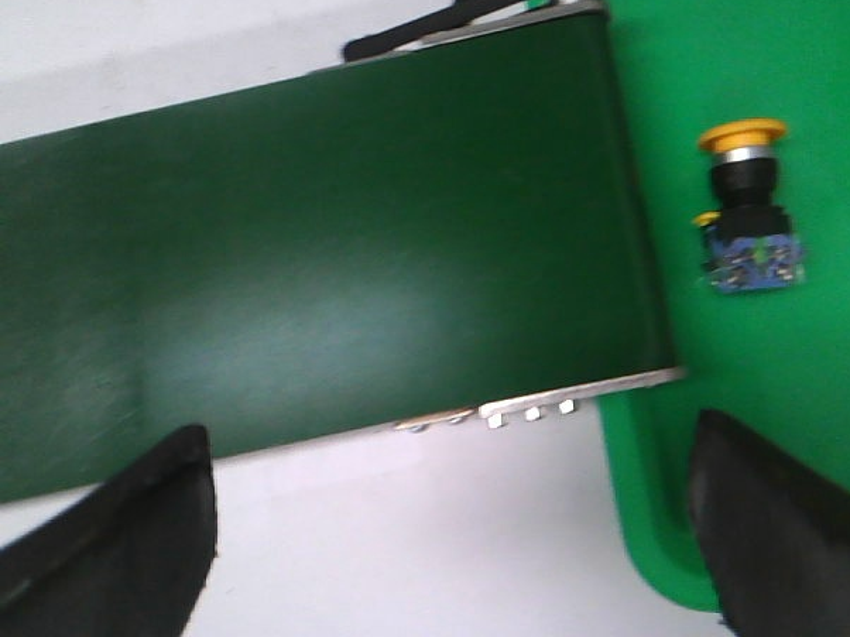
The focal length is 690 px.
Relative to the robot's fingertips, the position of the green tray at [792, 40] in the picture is higher.
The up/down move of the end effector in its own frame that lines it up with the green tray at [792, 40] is 6.1 cm up.
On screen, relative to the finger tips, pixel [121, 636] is lower.
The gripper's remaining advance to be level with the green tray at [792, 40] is 27.7 cm.
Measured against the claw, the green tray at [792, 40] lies right.
